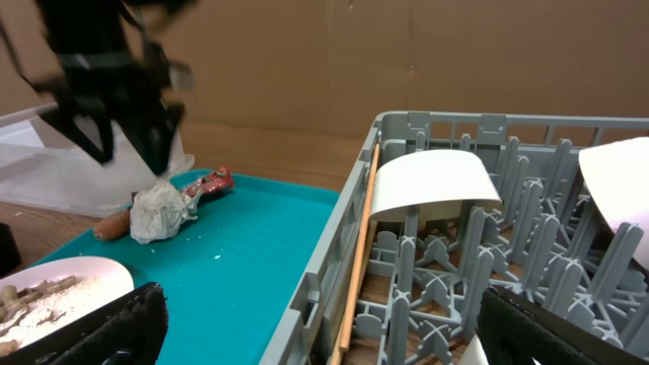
The distance between the camera and the teal tray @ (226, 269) comes out to 13.9 inches.
To bring the tool in line with the grey rack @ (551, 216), nudge it right.
The approach-axis offset between the TCP and the grey rack is 5.7 inches.
From the hand's current position, the teal tray is to the left.
